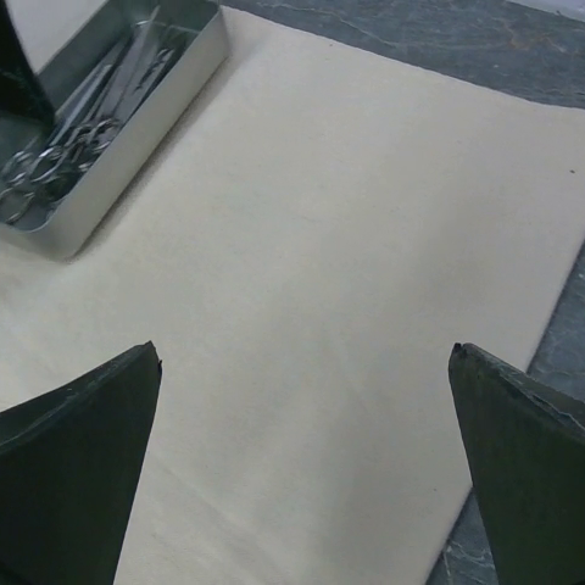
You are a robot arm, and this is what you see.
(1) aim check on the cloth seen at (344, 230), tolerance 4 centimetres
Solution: no
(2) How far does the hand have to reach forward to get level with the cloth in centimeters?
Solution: about 13.2 centimetres
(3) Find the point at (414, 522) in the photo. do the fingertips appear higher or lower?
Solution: higher
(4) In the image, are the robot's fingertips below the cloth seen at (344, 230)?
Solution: yes
